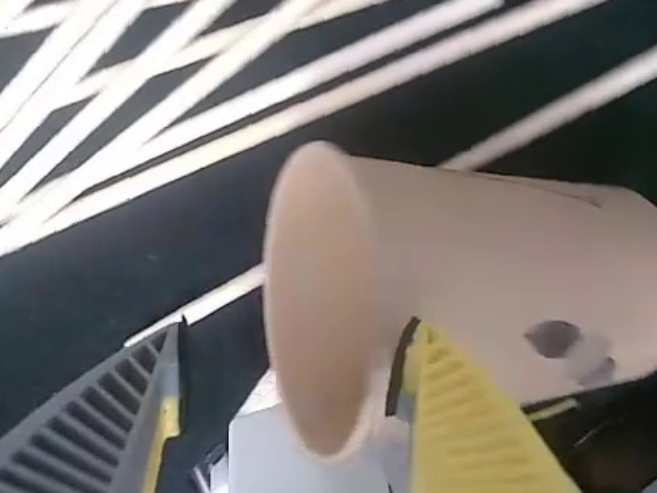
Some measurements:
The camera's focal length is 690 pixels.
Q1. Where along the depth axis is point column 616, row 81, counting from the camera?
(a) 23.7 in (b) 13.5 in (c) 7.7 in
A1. c

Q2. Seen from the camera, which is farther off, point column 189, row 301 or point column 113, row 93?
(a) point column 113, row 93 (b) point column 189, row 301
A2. b

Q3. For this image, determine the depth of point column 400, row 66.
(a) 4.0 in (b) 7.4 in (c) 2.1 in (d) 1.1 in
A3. b

